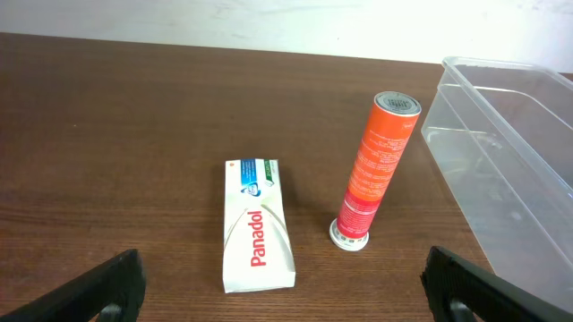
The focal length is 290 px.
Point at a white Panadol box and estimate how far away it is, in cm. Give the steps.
Location: (257, 253)
Edge pixels: (225, 225), (285, 225)
Size in pixels = 285 - 225 = 60 px
Physical size: about 4.7 cm
Distance from the camera = focal length * physical size / size in pixels = 290 * 4.7 / 60 = 22.7 cm
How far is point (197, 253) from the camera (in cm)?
23.7
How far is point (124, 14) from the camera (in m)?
0.51
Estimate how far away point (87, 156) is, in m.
0.31
